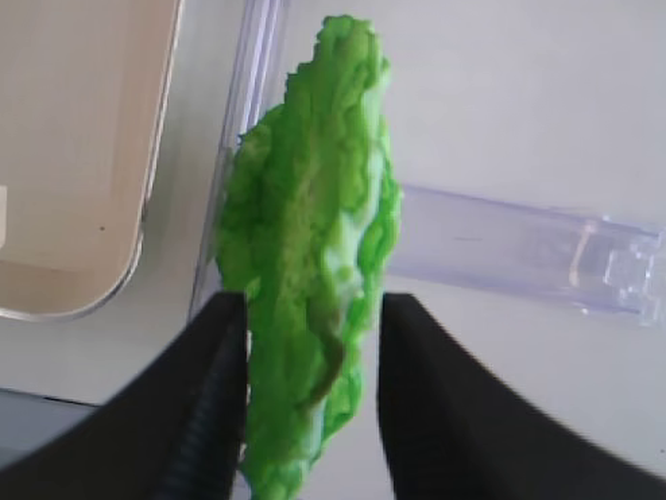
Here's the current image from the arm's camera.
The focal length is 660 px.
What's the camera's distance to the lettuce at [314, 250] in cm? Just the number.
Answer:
12.1
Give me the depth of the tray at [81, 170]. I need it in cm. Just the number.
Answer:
23.0
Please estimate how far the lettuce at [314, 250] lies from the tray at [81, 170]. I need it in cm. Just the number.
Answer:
14.1
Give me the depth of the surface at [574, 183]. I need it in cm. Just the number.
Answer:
24.7
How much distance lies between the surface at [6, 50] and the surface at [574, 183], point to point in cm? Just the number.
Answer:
20.9
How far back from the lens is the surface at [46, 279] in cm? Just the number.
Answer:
23.0
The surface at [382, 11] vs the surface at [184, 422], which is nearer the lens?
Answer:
surface at [184, 422]
